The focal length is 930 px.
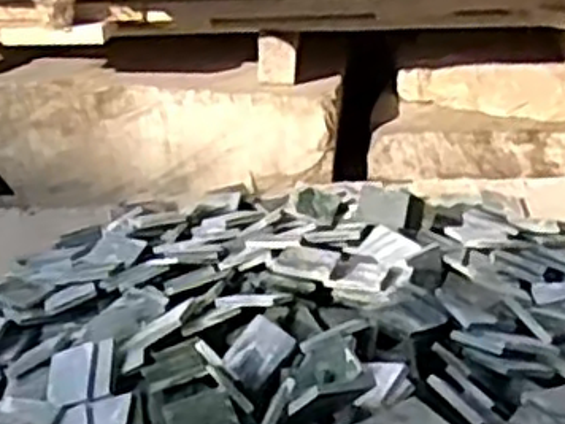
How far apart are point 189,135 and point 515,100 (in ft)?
1.289

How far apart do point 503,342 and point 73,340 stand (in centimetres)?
34.7

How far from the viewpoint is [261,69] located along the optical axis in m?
1.097

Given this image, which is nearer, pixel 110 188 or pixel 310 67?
pixel 110 188

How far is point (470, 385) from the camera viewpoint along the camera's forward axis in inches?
24.95

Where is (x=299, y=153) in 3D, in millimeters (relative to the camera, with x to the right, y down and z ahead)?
(19, -68, 1087)

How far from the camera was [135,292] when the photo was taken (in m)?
0.799

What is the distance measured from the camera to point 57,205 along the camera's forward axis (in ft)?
3.717

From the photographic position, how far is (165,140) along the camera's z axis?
1100mm

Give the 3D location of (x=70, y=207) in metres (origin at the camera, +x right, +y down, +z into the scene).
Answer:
(-0.256, -0.006, 1.125)

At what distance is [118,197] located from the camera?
43.70 inches

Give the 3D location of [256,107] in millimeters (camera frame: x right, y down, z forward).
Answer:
(-30, -120, 1072)

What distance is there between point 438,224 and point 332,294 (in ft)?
0.584

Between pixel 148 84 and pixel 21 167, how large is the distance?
0.193 m

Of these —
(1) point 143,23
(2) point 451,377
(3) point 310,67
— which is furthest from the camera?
(3) point 310,67

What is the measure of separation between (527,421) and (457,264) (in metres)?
0.284

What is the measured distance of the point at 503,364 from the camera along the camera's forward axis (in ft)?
2.163

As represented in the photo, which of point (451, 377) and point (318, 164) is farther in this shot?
point (318, 164)

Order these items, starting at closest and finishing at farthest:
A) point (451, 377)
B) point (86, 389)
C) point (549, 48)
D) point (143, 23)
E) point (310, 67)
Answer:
point (451, 377), point (86, 389), point (143, 23), point (549, 48), point (310, 67)

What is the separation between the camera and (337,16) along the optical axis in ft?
3.443

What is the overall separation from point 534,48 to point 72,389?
0.714 meters

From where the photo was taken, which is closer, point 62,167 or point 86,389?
point 86,389

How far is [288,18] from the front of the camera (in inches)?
41.40
